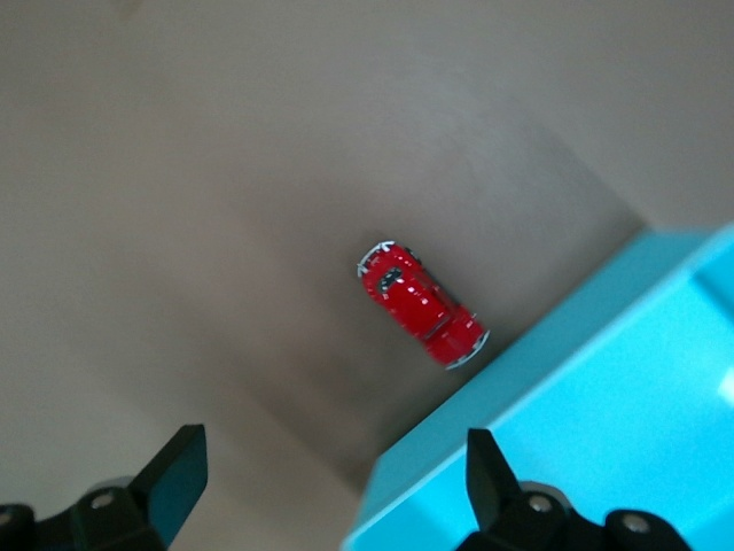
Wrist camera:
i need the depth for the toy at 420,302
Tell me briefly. Roughly 0.325 m from the viewpoint.
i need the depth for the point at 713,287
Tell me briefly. Roughly 0.316 m from the viewpoint.
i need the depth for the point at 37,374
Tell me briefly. Roughly 0.425 m from the viewpoint.
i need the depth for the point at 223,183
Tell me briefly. Roughly 0.362 m from the viewpoint.
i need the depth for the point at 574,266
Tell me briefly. Roughly 0.340 m from the viewpoint.
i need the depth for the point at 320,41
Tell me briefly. Roughly 0.331 m from the viewpoint.
